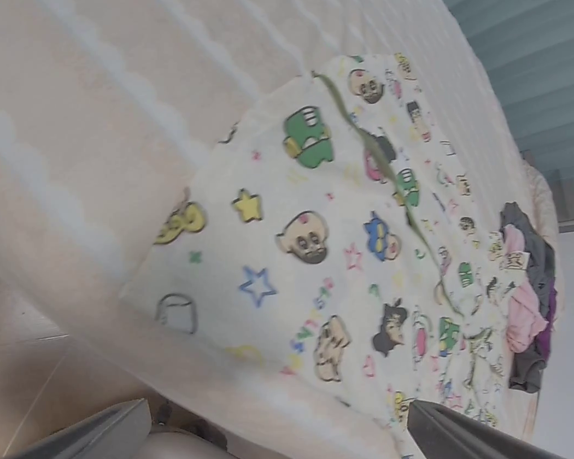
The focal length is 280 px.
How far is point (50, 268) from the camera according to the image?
12.1 cm

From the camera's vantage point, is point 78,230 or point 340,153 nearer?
point 78,230

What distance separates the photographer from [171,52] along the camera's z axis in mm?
172

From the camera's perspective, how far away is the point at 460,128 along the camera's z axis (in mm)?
531

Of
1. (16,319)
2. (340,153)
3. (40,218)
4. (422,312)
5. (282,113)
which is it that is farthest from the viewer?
(16,319)

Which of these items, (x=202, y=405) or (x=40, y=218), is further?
(x=202, y=405)

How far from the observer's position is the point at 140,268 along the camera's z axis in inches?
5.49

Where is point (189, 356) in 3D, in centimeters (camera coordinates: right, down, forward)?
(-5.9, 7.6, 15.5)

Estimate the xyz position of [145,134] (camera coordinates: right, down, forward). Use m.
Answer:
(-0.080, -0.056, 0.150)

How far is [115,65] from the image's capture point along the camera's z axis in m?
0.15

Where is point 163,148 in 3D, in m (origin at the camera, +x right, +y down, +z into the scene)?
(-0.071, -0.048, 0.156)

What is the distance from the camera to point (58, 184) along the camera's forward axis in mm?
121

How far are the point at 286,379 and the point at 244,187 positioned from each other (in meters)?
0.14

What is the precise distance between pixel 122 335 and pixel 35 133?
4.76 inches

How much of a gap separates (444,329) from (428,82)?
42.7 centimetres

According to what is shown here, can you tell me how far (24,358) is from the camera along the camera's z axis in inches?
13.40

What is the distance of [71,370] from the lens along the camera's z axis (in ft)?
1.27

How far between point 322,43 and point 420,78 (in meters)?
0.26

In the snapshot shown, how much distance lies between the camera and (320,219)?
0.22m

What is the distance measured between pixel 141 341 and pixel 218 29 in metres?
0.23

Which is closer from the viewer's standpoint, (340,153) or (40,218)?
(40,218)

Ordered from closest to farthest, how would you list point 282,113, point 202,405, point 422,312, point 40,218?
point 40,218 → point 202,405 → point 282,113 → point 422,312

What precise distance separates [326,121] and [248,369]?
0.687ft
